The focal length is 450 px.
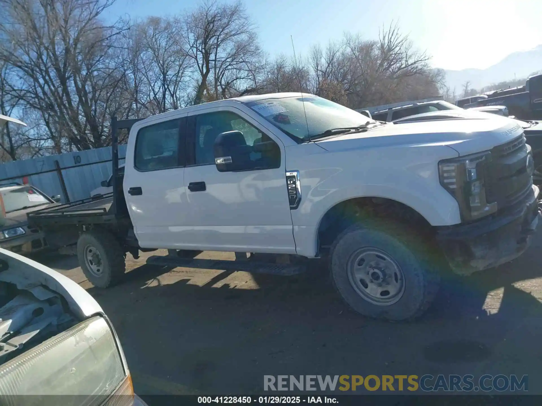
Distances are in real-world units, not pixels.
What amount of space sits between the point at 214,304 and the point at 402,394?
2.65m

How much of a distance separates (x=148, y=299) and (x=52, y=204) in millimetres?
5278

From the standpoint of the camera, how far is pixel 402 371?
3205 millimetres

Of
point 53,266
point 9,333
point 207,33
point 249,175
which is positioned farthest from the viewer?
point 207,33

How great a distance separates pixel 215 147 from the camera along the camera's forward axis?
4.03m

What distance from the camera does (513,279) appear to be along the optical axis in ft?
14.4

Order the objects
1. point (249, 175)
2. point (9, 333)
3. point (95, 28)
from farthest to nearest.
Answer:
point (95, 28)
point (249, 175)
point (9, 333)

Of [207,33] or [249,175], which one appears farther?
[207,33]

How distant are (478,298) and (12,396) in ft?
12.4

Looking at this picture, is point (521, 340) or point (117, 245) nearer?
point (521, 340)

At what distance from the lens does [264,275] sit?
5.86 m

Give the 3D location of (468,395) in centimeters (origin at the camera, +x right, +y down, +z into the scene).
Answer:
(126, 123, 286)

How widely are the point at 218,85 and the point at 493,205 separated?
25861 mm

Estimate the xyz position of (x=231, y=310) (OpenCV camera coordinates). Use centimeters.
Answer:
(-43, 117, 485)

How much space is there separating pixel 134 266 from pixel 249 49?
73.0 ft

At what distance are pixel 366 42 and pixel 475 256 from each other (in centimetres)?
3541

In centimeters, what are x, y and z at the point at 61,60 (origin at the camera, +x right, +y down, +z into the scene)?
(-1039, -706, 2212)

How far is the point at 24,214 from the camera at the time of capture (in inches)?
364

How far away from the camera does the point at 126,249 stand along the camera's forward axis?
647 cm

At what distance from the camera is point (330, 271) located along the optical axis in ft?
13.6

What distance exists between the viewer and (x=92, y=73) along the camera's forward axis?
75.5 feet

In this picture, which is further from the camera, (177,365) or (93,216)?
(93,216)

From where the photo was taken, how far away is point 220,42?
90.9 ft
